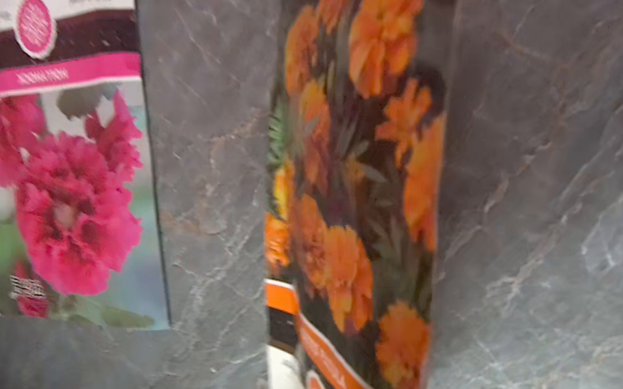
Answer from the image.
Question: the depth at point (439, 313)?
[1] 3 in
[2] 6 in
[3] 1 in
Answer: 2

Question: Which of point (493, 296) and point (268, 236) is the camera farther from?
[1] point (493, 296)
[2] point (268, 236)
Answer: 2

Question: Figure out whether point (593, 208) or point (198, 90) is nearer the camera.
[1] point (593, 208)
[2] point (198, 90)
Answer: 1

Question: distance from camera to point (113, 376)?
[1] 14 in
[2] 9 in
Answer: 2

